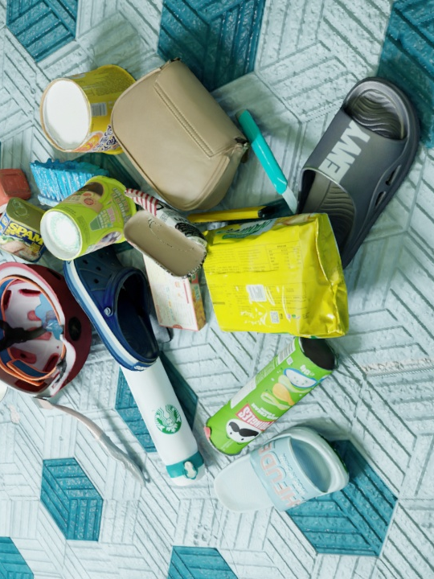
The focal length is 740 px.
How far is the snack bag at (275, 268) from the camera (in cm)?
97.8
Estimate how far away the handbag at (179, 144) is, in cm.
103.9
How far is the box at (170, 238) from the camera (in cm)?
104.8
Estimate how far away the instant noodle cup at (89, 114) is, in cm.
112.9
